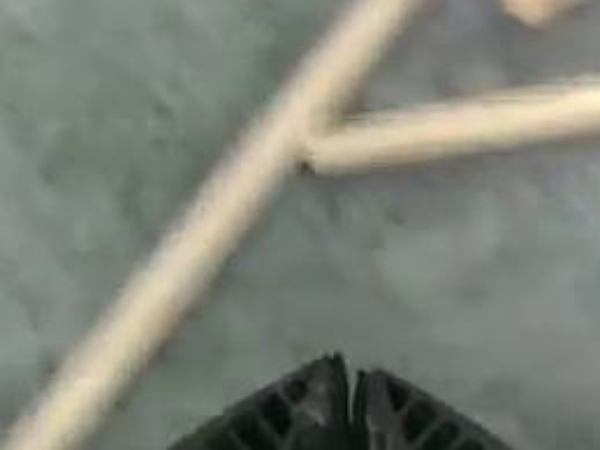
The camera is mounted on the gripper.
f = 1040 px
Is the long chopstick @ (x=151, y=309) less than 8 cm away from where the picture was taken?
no
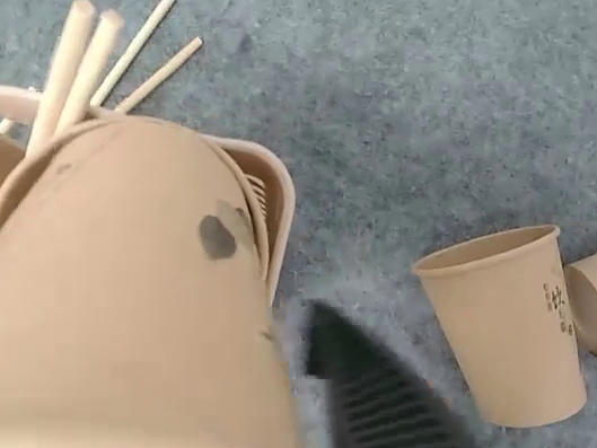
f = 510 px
Is the surface at (x=427, y=50) less than 80 cm away from where the picture was taken?
yes
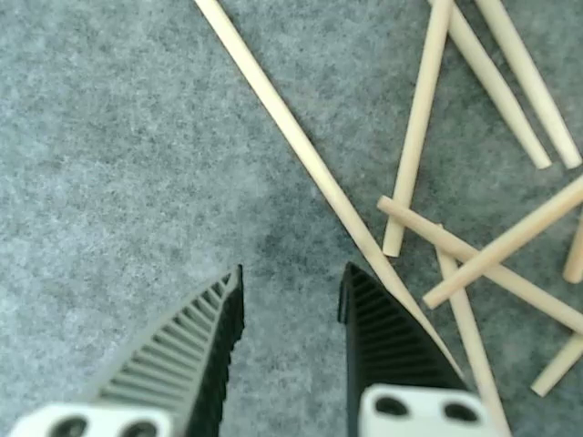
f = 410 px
Is the long wooden chopstick @ (x=301, y=155) less than 6 cm away from where the picture was taken?
no
